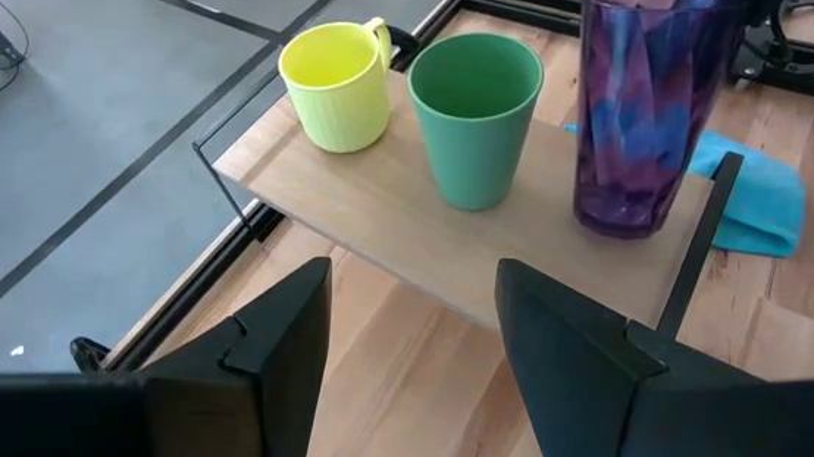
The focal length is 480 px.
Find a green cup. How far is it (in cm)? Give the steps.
Pixel: (475, 75)
Endpoints: (440, 193), (489, 34)
Span in the image = sqrt((489 - 440)^2 + (193 - 34)^2) = 166 px
Physical span ≈ 12.3 cm
Depth = focal length * physical span / span in the image = 480 * 12.3 / 166 = 35.6 cm
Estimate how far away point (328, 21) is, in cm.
237.3
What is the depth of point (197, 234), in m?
1.72
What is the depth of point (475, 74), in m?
0.35
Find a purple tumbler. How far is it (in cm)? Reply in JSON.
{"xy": [661, 25], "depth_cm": 23.1}
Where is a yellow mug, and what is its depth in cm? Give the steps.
Pixel: (335, 58)
Endpoints: (331, 24), (345, 151)
Span in the image = sqrt((345 - 331)^2 + (151 - 24)^2) = 128 px
Physical span ≈ 11.3 cm
Depth = focal length * physical span / span in the image = 480 * 11.3 / 128 = 42.4 cm
